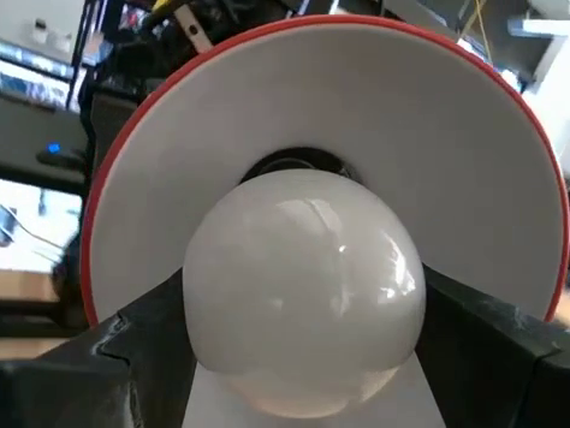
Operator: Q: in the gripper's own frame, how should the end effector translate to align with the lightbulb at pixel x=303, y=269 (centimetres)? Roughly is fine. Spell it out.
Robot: Left by zero centimetres, then up by two centimetres.
